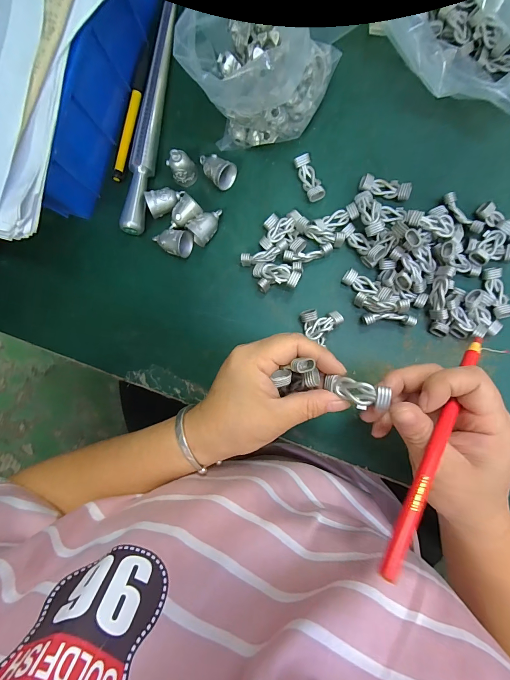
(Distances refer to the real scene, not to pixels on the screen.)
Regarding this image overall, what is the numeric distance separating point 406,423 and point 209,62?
315 millimetres

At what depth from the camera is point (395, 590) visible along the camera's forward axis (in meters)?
0.190

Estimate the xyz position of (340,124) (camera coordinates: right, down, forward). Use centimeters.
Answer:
(8.4, -21.0, 30.4)

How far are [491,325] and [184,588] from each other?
30.4 centimetres

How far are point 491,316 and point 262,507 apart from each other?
0.836ft

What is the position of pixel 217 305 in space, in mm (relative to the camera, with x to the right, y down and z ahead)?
(-36, -34, 306)

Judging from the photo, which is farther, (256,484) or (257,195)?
(257,195)

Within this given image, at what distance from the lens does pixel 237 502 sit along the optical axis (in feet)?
0.681

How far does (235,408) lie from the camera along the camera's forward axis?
20.8 cm

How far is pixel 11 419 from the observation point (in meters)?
1.175

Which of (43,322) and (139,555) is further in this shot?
(43,322)

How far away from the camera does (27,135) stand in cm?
22.6

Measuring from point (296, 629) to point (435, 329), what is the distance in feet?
0.801

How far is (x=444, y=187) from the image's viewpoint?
0.294m

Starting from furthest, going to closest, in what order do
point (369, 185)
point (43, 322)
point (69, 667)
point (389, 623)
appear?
point (43, 322) > point (369, 185) > point (389, 623) > point (69, 667)

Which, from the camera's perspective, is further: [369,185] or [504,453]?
[369,185]

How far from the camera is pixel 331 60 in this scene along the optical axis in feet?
0.941

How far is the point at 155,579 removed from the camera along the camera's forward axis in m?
0.151

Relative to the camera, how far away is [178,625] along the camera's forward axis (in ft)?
0.478

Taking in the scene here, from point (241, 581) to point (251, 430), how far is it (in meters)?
0.083

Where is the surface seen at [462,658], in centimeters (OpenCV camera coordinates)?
(11.0, 16.8, 16.4)

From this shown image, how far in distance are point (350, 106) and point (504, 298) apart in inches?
9.14

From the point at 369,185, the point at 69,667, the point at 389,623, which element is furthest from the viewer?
the point at 369,185
